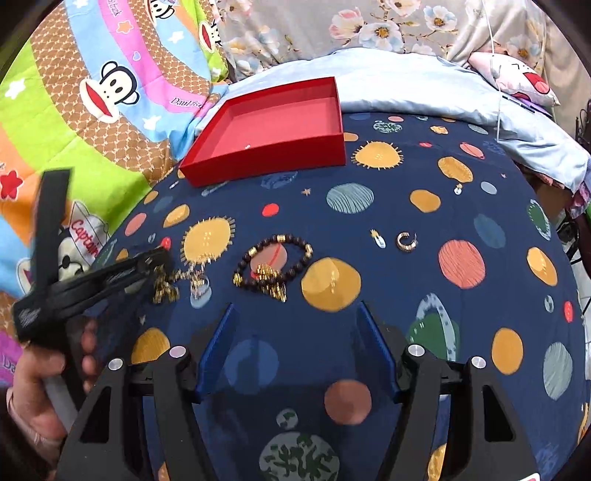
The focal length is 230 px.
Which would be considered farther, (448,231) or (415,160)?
(415,160)

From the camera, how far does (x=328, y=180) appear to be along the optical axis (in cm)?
25.8

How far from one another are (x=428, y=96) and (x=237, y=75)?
107.6 centimetres

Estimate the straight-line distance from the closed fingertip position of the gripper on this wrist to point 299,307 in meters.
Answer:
0.040

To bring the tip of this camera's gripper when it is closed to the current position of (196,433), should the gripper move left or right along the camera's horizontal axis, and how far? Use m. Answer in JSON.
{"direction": "left", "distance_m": 0.029}

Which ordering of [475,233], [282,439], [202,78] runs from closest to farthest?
[282,439] → [475,233] → [202,78]

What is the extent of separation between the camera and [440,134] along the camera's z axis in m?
0.297

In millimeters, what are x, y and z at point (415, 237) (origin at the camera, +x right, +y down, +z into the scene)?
(104, -10, 181)

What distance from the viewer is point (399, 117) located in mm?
359

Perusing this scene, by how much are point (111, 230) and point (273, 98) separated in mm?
424

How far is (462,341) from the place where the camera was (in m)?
0.118

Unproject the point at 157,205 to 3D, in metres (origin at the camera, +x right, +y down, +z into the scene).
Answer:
(-0.236, -0.073, 0.332)

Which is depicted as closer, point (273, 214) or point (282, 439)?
point (282, 439)

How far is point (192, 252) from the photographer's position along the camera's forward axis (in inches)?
9.18

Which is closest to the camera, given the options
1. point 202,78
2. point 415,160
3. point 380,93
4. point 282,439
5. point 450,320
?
point 282,439

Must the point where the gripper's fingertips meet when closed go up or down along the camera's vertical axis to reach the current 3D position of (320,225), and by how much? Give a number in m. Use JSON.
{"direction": "up", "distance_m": 0.059}

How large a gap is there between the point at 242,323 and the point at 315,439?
0.103 metres

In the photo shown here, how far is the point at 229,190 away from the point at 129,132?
1.294 feet

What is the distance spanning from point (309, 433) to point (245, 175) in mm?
300

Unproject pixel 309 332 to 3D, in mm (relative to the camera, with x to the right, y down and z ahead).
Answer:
(9, 59, 154)

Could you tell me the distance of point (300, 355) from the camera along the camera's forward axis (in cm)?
14.5

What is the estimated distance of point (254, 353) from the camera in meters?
0.152

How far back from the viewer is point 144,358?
0.161 meters

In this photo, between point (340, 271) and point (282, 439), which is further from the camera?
point (340, 271)

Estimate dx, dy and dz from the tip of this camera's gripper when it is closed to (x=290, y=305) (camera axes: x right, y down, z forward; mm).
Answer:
(-6, 6, 42)

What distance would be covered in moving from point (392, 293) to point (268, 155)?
215 mm

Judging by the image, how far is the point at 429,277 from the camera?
0.512 feet
